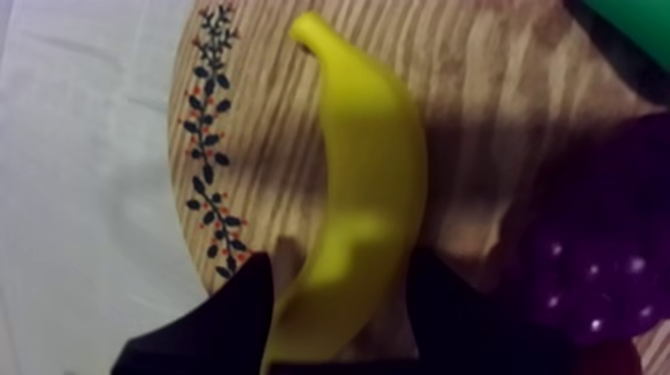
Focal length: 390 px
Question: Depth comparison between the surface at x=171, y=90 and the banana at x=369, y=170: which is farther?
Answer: The surface at x=171, y=90.

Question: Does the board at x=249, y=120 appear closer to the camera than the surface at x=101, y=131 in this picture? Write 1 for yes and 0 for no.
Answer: 1

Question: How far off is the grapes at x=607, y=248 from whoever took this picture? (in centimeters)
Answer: 9.6 cm.

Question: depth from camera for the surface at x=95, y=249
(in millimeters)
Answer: 232 mm.

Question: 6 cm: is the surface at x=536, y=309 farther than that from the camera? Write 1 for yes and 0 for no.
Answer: 1

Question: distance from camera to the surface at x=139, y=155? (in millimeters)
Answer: 202 mm.

